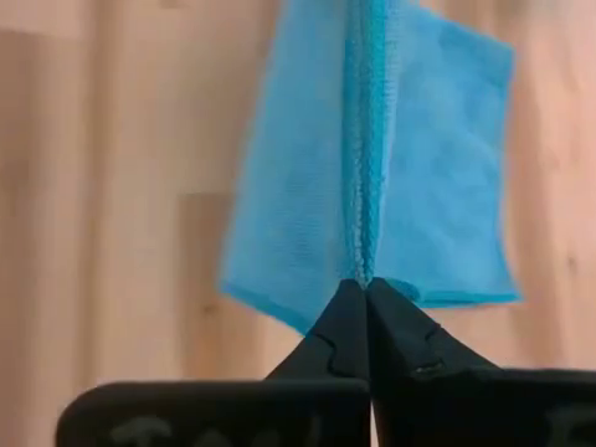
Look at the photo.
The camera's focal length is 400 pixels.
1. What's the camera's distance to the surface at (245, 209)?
21.3 cm
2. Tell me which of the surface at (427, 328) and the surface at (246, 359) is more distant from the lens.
the surface at (246, 359)
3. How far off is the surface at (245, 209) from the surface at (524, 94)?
23.4 cm
